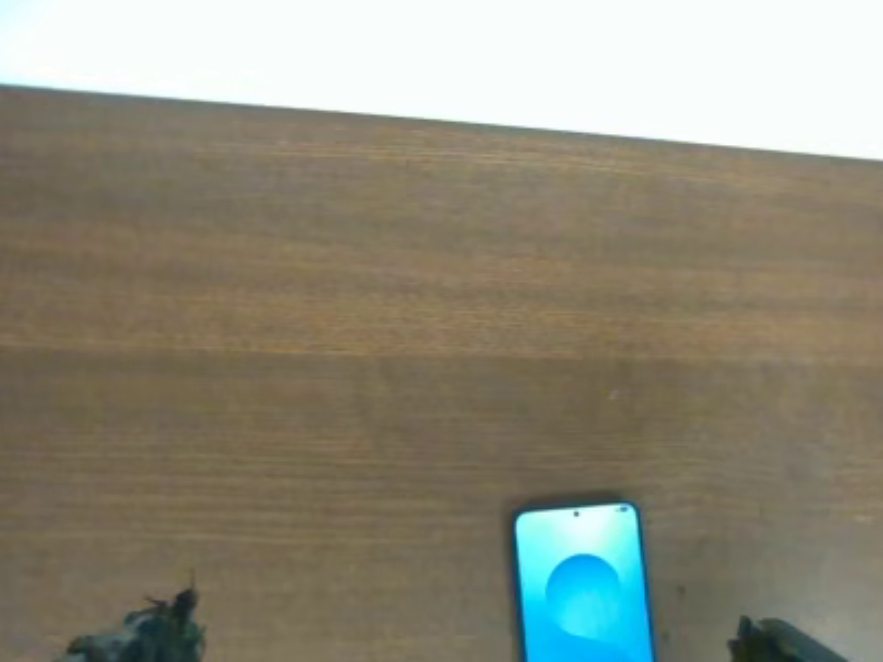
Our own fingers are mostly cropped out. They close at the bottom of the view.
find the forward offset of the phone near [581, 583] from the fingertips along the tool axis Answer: 24 centimeters.
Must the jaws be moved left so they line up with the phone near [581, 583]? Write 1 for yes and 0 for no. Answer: 0
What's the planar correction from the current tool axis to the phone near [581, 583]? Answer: 6 centimeters right and 20 centimeters down.
